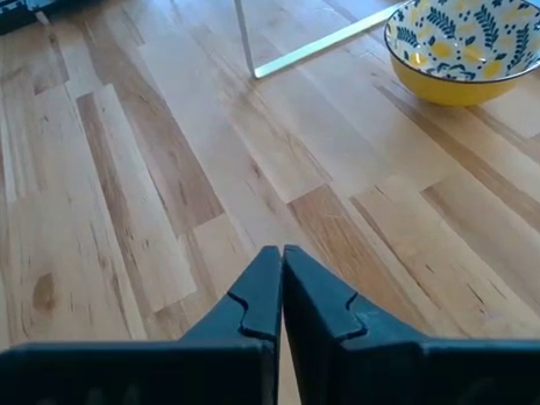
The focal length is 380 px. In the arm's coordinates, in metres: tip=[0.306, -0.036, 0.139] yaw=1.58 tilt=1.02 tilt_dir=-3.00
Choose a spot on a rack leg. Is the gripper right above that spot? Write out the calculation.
Rack leg: at (243, 34)
Where the gripper would land: (320, 373)
Gap right in the picture ≈ -0.033 m
Gap up in the picture ≈ 0.279 m
Picture right, in the arm's axes = (cos(yaw), sin(yaw)) = (cos(1.58), sin(1.58)) = (-0.009, 1.000)
Picture up, in the arm's axes = (-sin(yaw), cos(yaw)) = (-1.000, -0.009)
Move = gap right × picture right + gap up × picture up = -0.033 × (-0.009, 1.000) + 0.279 × (-1.000, -0.009) = (-0.279, -0.036) m
Target = tip + move = (0.306, -0.036) + (-0.279, -0.036) = (0.027, -0.072) m
Distance to move = √((-0.279)² + (-0.036)²) = 0.281 m
Lined up (within 0.02 m)? 0.281 ≥ 0.02, so no
